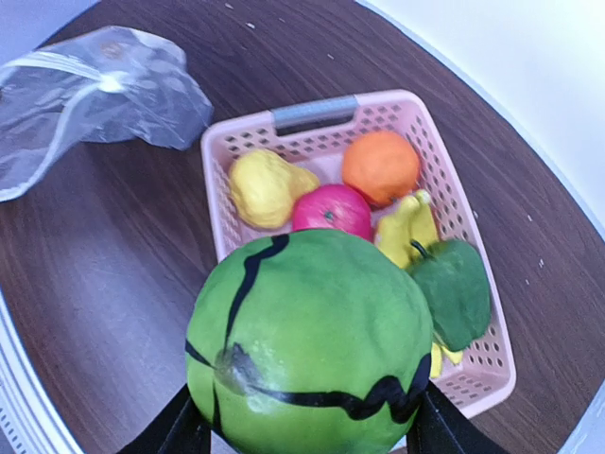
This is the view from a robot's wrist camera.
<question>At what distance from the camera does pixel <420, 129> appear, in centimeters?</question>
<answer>Its depth is about 29.0 cm.</answer>
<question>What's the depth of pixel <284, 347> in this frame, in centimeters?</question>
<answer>The depth is 6.2 cm.</answer>
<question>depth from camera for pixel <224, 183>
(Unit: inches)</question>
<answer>It's roughly 11.3 in from the lens.</answer>
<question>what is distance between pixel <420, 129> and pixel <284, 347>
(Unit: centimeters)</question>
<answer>That's roughly 28.2 cm.</answer>
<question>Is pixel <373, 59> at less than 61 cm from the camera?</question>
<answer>yes</answer>
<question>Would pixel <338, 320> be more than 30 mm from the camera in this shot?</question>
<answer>yes</answer>
